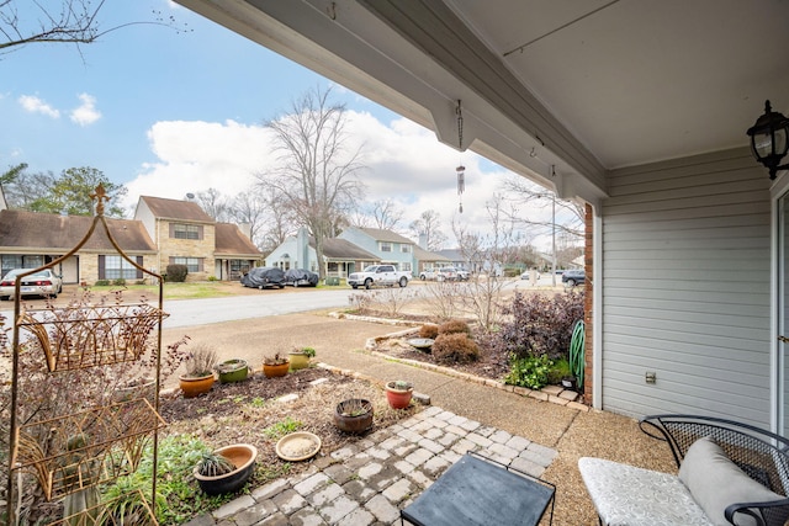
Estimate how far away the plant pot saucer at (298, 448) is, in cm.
266.0
